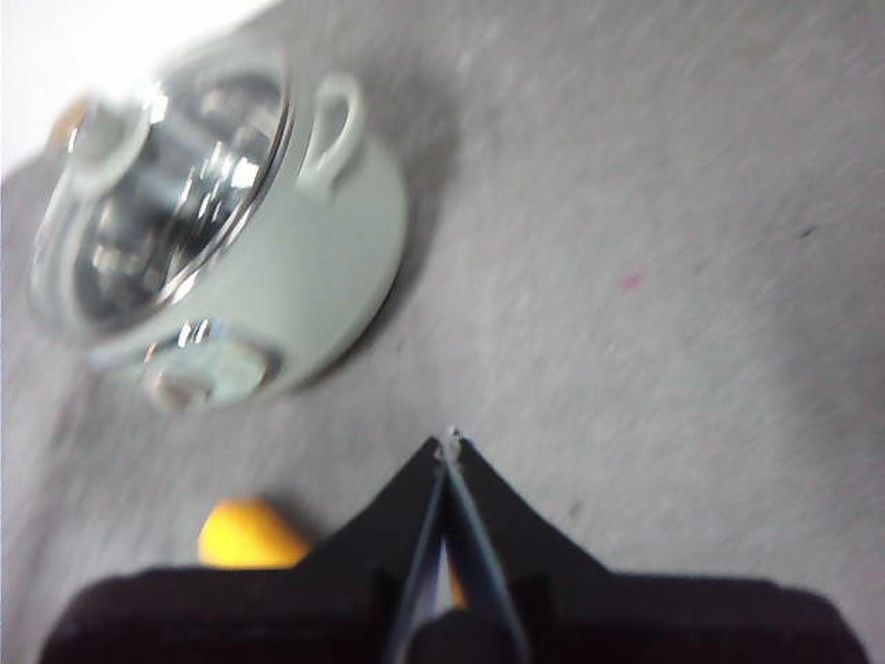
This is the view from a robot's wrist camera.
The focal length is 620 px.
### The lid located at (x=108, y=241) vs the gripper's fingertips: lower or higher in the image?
higher

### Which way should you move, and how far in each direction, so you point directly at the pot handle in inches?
left: 2.6, up: 1.6

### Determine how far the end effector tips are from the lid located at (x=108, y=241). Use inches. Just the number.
15.4

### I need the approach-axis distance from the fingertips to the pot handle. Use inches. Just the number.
9.3

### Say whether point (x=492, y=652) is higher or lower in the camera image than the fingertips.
lower

